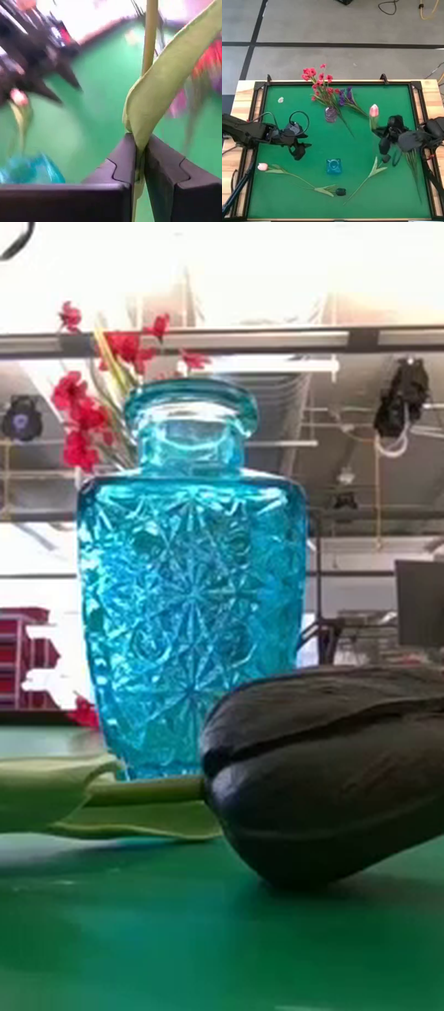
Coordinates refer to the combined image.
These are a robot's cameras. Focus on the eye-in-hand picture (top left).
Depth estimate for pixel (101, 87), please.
54.7 centimeters.
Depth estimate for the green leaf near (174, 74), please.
8.4 centimeters.
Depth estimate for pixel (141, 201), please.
31.7 centimeters.
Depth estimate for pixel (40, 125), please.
52.6 centimeters.
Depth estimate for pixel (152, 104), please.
8.9 centimeters.
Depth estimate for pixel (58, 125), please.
50.3 centimeters.
